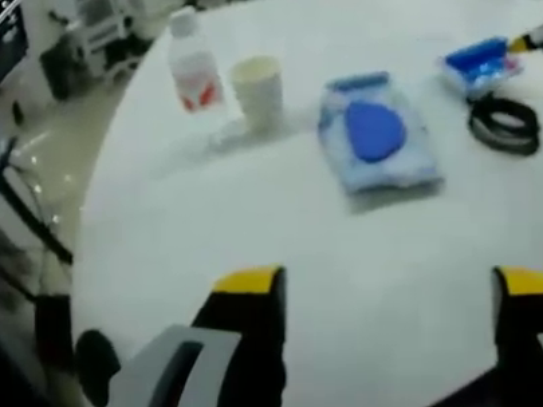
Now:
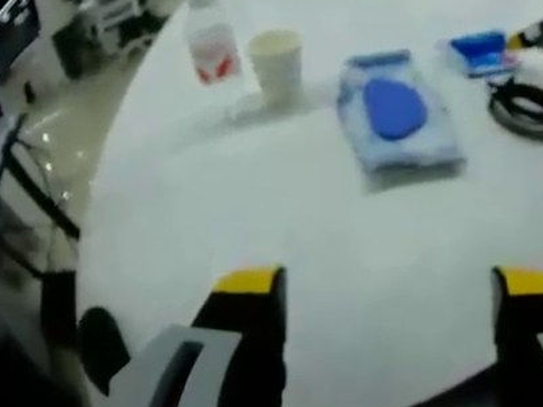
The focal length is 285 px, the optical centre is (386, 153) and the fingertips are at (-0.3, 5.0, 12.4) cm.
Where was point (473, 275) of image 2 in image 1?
[461, 288]
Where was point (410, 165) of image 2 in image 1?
[391, 186]
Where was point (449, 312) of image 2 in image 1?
[440, 325]
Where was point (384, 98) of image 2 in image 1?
[364, 121]
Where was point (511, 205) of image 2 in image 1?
[492, 220]
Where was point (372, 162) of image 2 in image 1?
[353, 185]
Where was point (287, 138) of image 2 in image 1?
[270, 163]
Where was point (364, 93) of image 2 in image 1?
[344, 116]
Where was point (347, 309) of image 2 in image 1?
[340, 326]
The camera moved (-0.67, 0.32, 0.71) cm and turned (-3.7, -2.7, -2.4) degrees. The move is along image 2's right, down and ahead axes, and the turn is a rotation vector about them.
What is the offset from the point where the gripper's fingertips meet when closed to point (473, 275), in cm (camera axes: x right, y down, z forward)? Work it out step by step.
Match in image 1: (461, 288)
Lens distortion: too large to triangulate
Estimated depth ≈ 21.6 cm
Right of the camera ≈ 7.4 cm
Down from the camera ≈ 10.3 cm
From the fingertips = (right, down, depth) - fingertips = (7.4, 10.3, 21.6) - (-0.3, 5.0, 12.4) = (7.7, 5.3, 9.2) cm
Between the fingers? no
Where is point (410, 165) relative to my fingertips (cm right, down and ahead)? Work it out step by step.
Match in image 1: (391, 186)
Lens distortion: small
Corrected for the turn = (391, 186) rotated by (3.7, 2.7, 2.4) degrees = (403, 168)
Parallax in x = 403 - 410 = -7 px, too small to triangulate
Estimated depth ≈ 29.3 cm
Right of the camera = (x - centre x) × depth / focal length = (410 - 386) × 29.3 / 285 = 2.5 cm
Down from the camera = (y - centre y) × depth / focal length = (165 - 153) × 29.3 / 285 = 1.2 cm
From the fingertips = (right, down, depth) - fingertips = (2.5, 1.2, 29.3) - (-0.3, 5.0, 12.4) = (2.8, -3.8, 16.9) cm
Between the fingers? no
